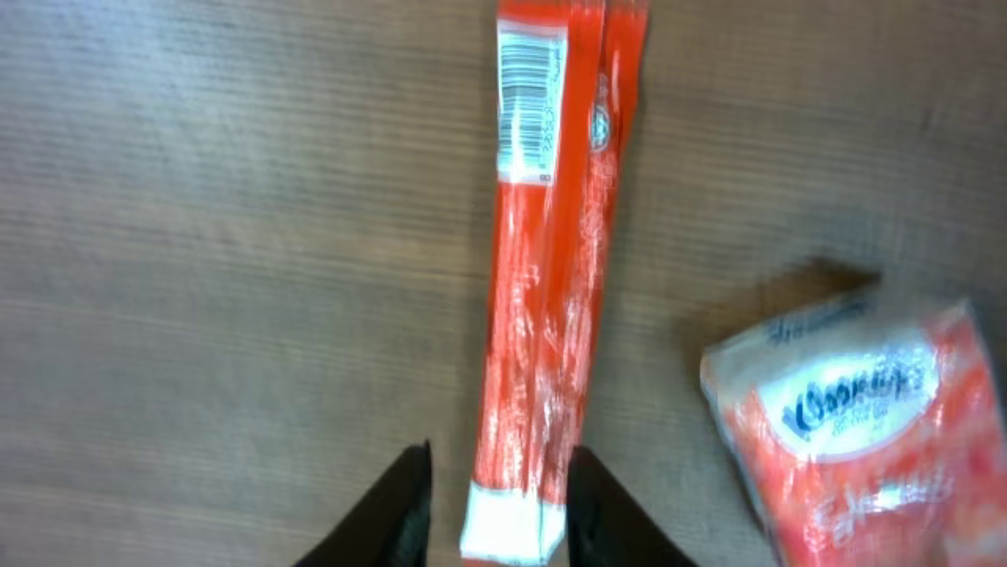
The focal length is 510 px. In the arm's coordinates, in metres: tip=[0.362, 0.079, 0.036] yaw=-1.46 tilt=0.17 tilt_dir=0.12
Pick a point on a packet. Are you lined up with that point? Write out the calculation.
Packet: at (852, 391)
Where the gripper would land: (498, 400)
Gap right in the picture ~ 0.080 m
Gap up in the picture ~ 0.004 m
Picture right, in the arm's axes = (cos(yaw), sin(yaw)) = (cos(-1.46), sin(-1.46)) = (0.111, -0.994)
Picture up, in the arm's axes = (-sin(yaw), cos(yaw)) = (0.994, 0.111)
Move = gap right * picture right + gap up * picture up = 0.080 * (0.111, -0.994) + 0.004 * (0.994, 0.111) = (0.013, -0.079) m
New position = tip + move = (0.362, 0.079) + (0.013, -0.079) = (0.375, 0.000) m
Length of the move = sqrt(0.013**2 + (-0.079)**2) = 0.080 m
Lined up (within 0.02 m)? 0.080 >= 0.02, so no
